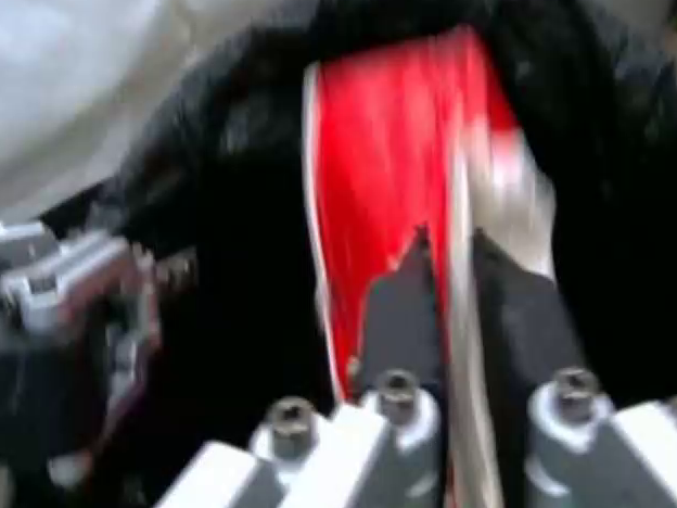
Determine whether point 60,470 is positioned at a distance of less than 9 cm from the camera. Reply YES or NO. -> NO.
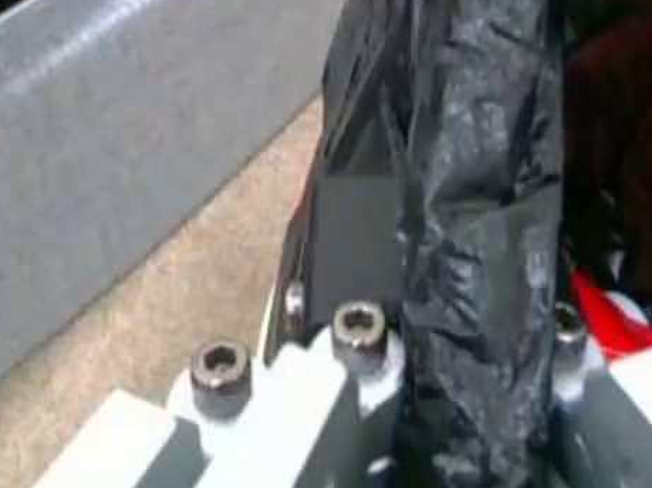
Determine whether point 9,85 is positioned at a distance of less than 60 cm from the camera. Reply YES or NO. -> YES.
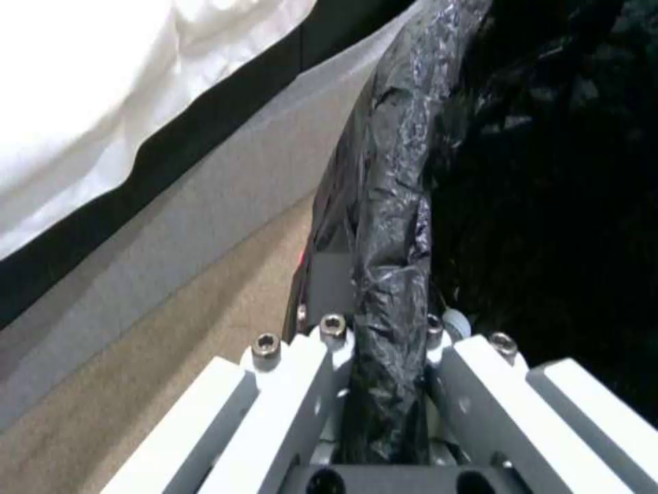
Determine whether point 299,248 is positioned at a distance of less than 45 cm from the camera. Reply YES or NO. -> NO.
